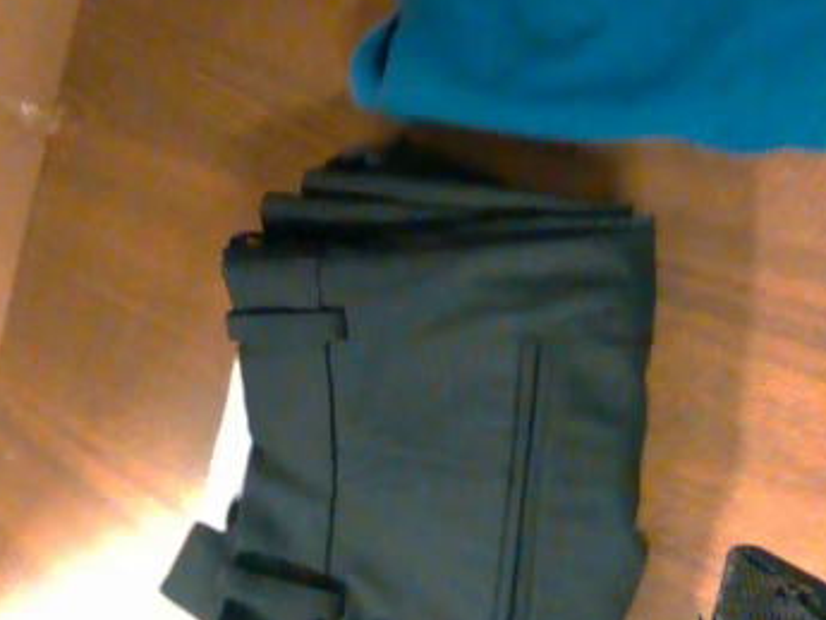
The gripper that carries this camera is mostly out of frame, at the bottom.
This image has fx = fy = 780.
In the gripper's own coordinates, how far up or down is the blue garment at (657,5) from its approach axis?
Up: 0.050 meters.
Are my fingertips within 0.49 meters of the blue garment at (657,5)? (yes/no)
Yes.
